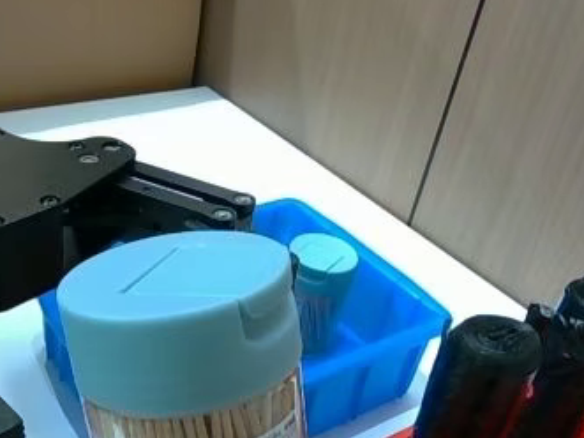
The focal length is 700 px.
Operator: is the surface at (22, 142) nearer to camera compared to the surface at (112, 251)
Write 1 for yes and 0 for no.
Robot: 0
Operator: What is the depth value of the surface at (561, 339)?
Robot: 38 cm
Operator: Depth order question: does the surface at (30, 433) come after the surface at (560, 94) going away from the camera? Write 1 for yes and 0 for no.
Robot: 0
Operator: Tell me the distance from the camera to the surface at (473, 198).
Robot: 66 cm
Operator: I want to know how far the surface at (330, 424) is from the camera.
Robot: 46 cm
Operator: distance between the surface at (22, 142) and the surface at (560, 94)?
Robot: 49 cm
